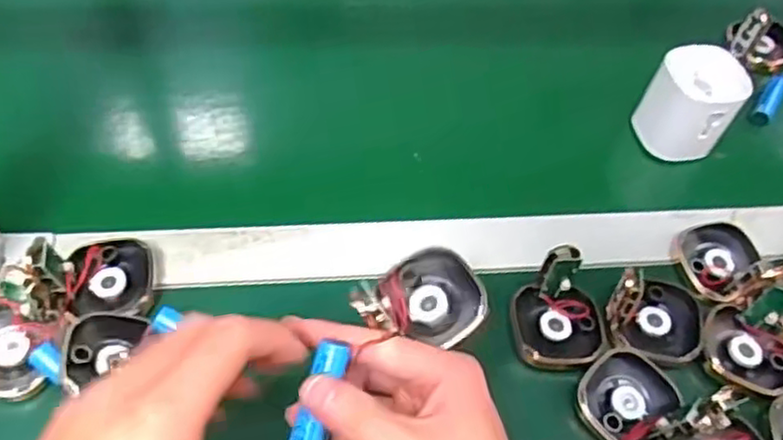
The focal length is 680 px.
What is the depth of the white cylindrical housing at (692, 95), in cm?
48.2
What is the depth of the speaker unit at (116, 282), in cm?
40.0
